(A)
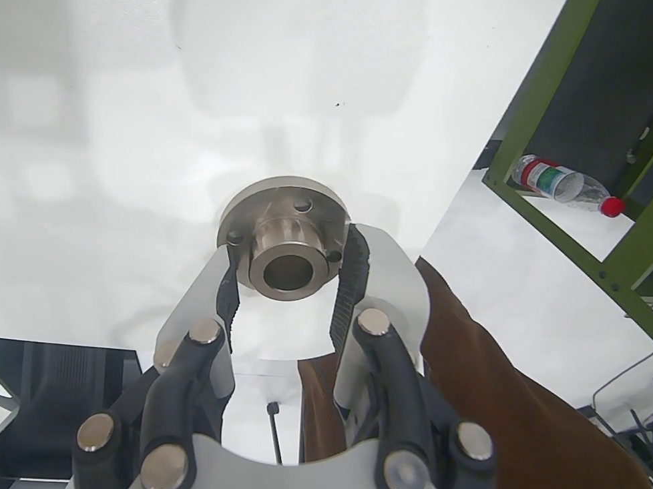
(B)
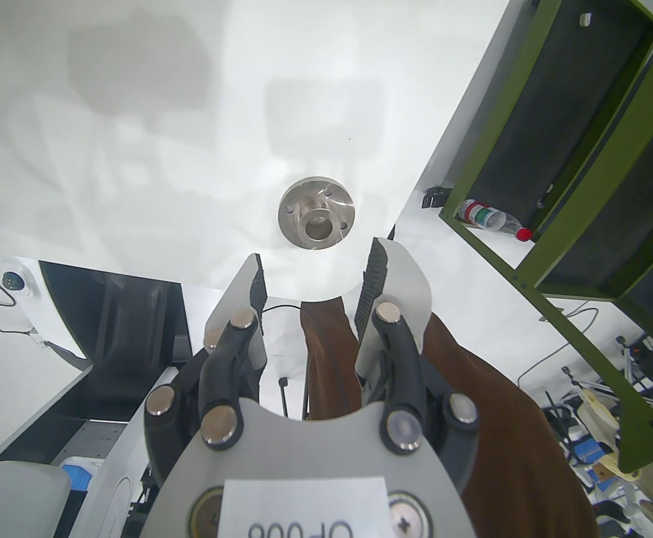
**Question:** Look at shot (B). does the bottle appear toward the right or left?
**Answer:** right

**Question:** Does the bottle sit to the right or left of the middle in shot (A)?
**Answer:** right

